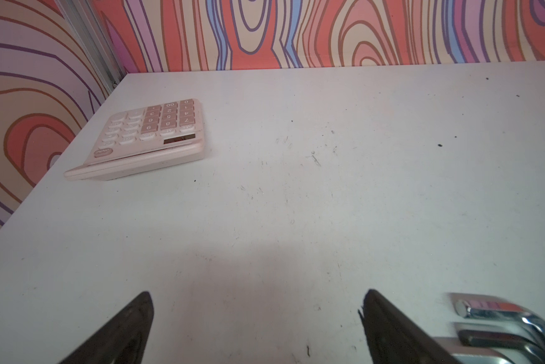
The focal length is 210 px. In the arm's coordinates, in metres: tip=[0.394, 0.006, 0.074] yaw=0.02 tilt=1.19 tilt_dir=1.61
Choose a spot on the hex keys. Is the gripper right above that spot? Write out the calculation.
Hex keys: pixel (500, 339)
Where the gripper would land: (258, 333)
Gap right in the image ≈ 0.150 m
Gap up in the image ≈ -0.007 m
Image right, in the arm's axes = (cos(yaw), sin(yaw)) = (cos(0.02), sin(0.02)) = (1.000, 0.020)
Image up, in the arm's axes = (-sin(yaw), cos(yaw)) = (-0.020, 1.000)
Move = gap right · image right + gap up · image up = 0.150 · (1.000, 0.020) + (-0.007) · (-0.020, 1.000) = (0.150, -0.004) m
Target = tip + move = (0.394, 0.006) + (0.150, -0.004) = (0.544, 0.002) m
Distance to move = √(0.150² + (-0.004)²) = 0.150 m
Lined up (within 0.02 m)? 0.150 ≥ 0.02, so no
